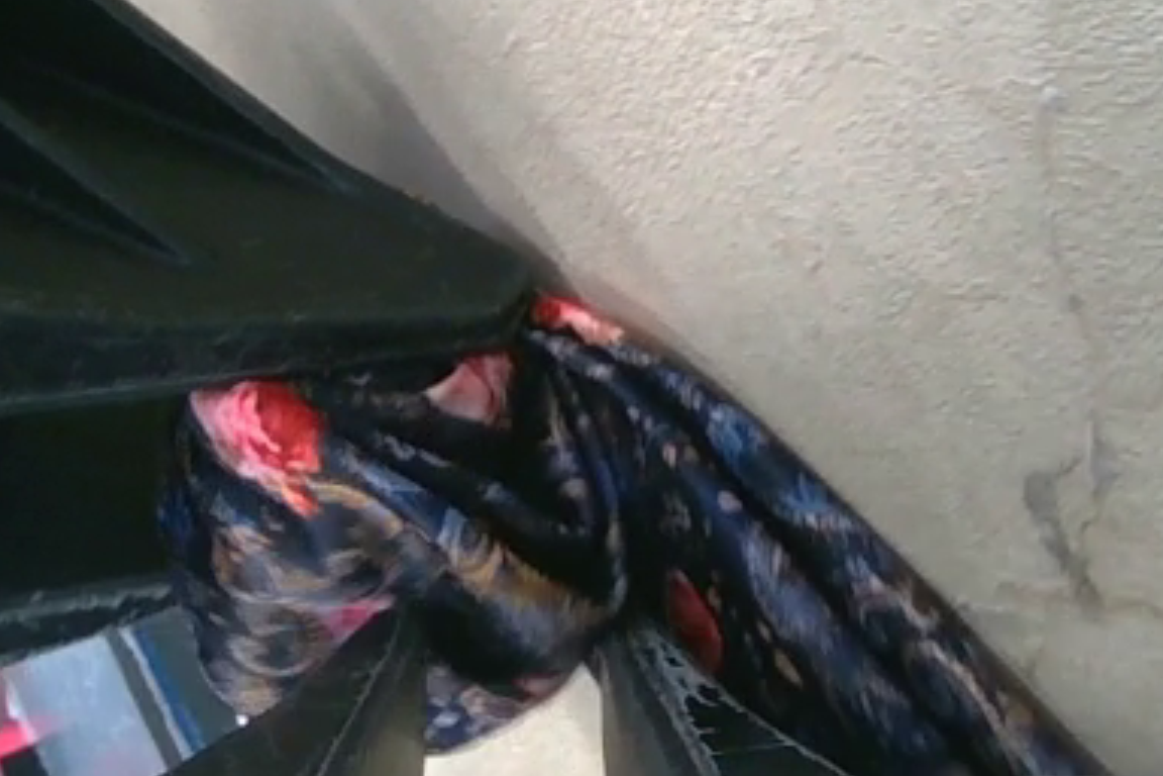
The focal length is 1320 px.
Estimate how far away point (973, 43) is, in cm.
9.9
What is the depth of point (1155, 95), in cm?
8.8
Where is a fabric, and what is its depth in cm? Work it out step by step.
Location: (540, 495)
Edges: (178, 475), (932, 592)
Size in the image = √((932 - 178)² + (592 - 475)²) = 763 px
Physical size ≈ 8.1 cm
Depth = focal length × physical size / size in the image = 1320 × 8.1 / 763 = 14.0 cm
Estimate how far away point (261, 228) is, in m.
0.146
